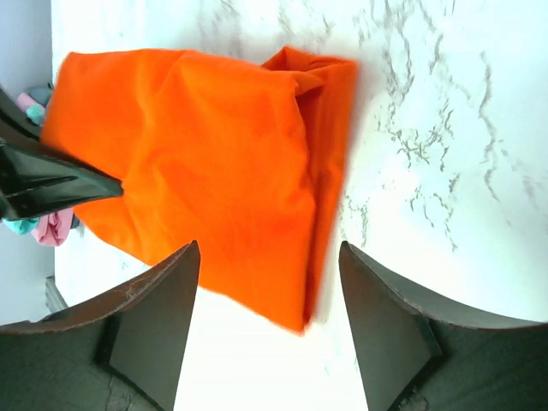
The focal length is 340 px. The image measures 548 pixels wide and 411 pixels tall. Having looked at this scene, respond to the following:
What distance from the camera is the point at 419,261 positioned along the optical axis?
0.617ft

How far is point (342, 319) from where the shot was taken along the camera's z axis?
22.7cm

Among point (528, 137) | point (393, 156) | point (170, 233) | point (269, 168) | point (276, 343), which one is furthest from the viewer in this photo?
point (276, 343)

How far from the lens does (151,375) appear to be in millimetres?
92

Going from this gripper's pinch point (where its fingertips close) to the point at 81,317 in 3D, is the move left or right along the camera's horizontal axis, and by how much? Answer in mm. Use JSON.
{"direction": "left", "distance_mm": 40}

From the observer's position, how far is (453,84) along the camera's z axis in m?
0.17

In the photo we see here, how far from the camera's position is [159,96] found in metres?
0.22

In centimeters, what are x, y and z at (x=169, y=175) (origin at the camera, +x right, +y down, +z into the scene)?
(-7.3, -2.1, 23.6)

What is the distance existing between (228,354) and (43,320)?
27.8 centimetres

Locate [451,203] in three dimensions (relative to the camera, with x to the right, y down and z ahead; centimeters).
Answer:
(9.3, -0.2, 17.4)

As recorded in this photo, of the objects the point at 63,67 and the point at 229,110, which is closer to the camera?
the point at 229,110

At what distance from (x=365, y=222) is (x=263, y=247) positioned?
7.0 centimetres

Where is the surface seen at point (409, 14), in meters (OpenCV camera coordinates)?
(0.074, -0.103, 0.178)

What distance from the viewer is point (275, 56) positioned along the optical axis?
0.23 meters

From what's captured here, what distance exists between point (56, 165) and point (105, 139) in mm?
45

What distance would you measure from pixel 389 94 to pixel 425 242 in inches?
3.39

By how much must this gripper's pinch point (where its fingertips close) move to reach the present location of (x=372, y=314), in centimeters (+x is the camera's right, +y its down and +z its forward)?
(3.3, 1.2, -4.7)

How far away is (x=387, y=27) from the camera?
0.19m

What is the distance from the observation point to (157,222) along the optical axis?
0.830 ft

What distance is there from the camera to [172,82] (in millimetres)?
212

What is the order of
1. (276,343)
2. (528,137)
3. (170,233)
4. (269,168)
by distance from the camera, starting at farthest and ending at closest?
(276,343)
(170,233)
(269,168)
(528,137)

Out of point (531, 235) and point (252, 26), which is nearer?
point (531, 235)

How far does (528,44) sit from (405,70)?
0.178 feet

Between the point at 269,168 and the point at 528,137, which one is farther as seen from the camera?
the point at 269,168

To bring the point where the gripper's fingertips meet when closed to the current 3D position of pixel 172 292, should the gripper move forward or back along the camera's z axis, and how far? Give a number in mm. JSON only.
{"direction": "back", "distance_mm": 38}

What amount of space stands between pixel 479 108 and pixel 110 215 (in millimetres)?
281

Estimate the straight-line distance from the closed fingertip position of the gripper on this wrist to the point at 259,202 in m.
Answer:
0.08
